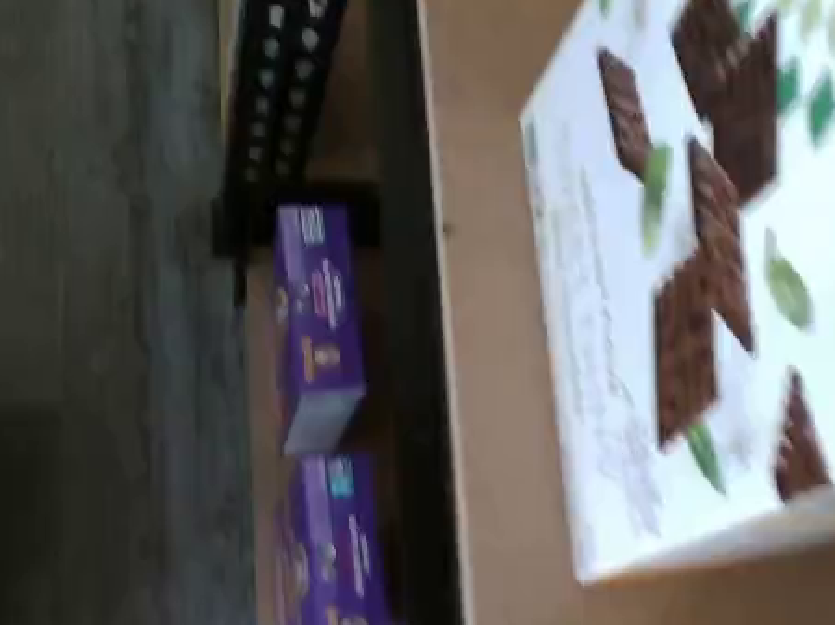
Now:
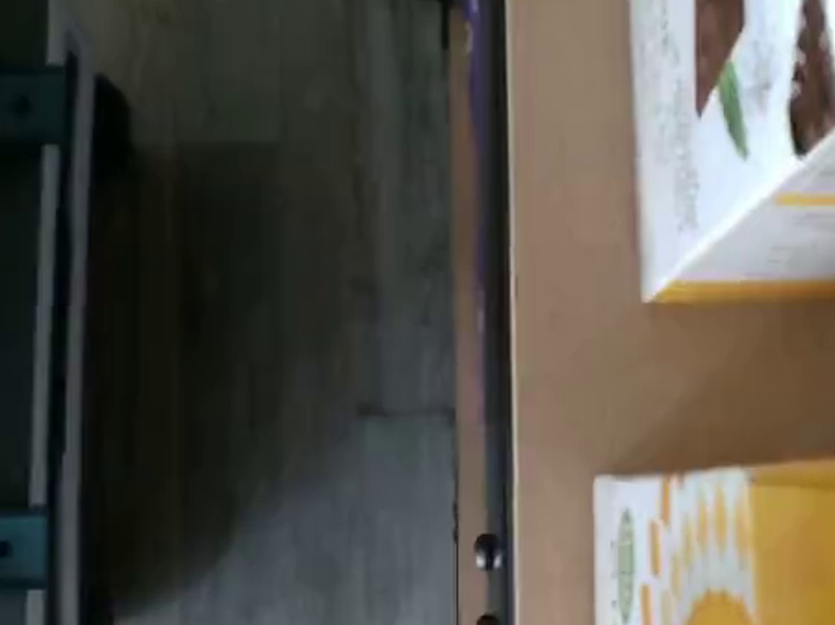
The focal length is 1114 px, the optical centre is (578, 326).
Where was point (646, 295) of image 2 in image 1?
[582, 577]
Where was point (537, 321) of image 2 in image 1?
[495, 609]
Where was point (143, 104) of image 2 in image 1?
out of view
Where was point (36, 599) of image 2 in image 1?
out of view
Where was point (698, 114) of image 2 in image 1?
[660, 449]
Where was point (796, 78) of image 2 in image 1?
[782, 453]
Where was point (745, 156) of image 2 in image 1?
[721, 492]
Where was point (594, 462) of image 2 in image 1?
out of view
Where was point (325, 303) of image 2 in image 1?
[110, 567]
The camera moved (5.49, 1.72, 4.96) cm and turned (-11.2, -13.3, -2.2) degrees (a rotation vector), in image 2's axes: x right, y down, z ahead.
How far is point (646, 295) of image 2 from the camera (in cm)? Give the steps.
Same point in image 1: (582, 577)
Lens distortion: small
With the camera's turn undone = (582, 577) rotated by (11.2, 13.3, 2.2) degrees = (837, 363)
Disparity in x = 837 - 646 = 191 px
Pixels from centre = 837 - 578 = 259 px
Depth = (focal length * move right - pixels from centre * move ahead) / disparity = (1114 * 5.49 - 259 * 4.96) / 191 = (6115.86 - 1284.64) / 191 = 4831.22 / 191 = 25.3 cm
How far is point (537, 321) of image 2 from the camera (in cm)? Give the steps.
Same point in image 1: (495, 609)
Lens distortion: small
With the camera's turn undone = (495, 609) rotated by (11.2, 13.3, 2.2) degrees = (748, 388)
Disparity in x = 748 - 537 = 211 px
Pixels from centre = 748 - 578 = 170 px
Depth = (focal length * move right - pixels from centre * move ahead) / disparity = (1114 * 5.49 - 170 * 4.96) / 211 = (6115.86 - 843.2) / 211 = 5272.66 / 211 = 25.0 cm
